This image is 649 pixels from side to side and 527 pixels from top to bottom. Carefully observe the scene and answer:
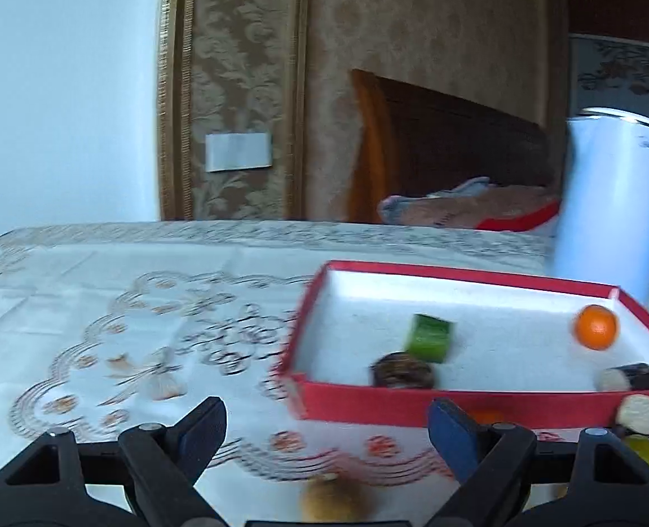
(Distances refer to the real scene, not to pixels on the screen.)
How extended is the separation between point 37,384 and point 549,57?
3176 mm

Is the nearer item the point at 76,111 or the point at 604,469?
the point at 604,469

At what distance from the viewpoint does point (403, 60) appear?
4.651 ft

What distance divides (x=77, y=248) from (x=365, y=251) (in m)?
0.408

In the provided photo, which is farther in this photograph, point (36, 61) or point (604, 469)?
point (36, 61)

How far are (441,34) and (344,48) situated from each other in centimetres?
60.4

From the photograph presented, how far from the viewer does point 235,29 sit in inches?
35.43

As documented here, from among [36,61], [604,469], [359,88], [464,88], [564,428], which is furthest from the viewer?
[464,88]

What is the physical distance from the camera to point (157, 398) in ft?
0.798

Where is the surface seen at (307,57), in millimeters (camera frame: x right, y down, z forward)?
(-49, -601, 1124)

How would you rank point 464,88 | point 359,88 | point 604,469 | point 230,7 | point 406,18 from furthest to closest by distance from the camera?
point 464,88 > point 406,18 > point 359,88 > point 230,7 > point 604,469

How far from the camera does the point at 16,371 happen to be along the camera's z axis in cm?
25.3

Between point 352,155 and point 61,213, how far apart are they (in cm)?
89.3

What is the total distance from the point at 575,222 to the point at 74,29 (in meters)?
0.993

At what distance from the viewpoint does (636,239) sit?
39.8 centimetres

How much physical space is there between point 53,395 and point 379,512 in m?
0.222

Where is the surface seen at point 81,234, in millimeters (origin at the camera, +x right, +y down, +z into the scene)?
(-395, -56, 609)

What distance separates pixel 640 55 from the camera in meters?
2.475

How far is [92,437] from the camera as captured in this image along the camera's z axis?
0.202 meters

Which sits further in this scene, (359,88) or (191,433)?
(359,88)

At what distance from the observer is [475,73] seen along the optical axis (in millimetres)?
1787

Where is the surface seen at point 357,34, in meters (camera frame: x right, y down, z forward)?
(0.104, -0.752, 1.233)

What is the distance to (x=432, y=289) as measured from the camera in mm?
393
